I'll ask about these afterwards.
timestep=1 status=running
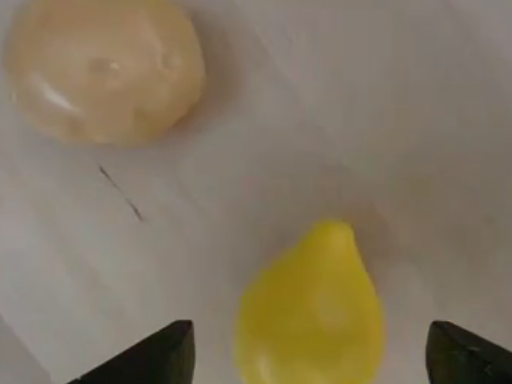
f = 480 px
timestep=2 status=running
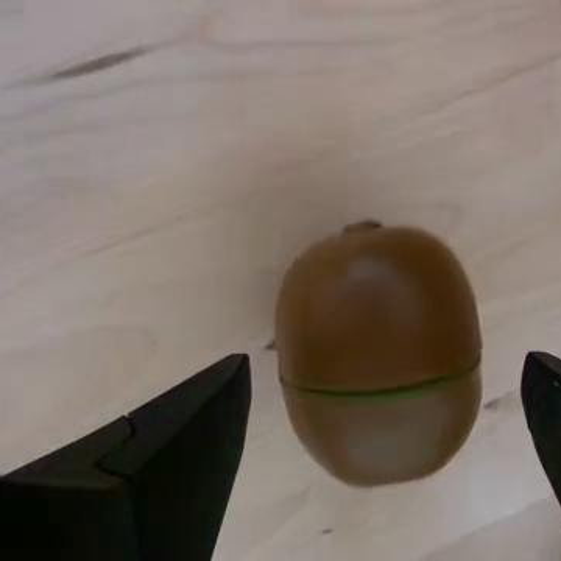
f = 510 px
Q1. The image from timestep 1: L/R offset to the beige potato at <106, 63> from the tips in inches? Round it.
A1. Left: 2 inches

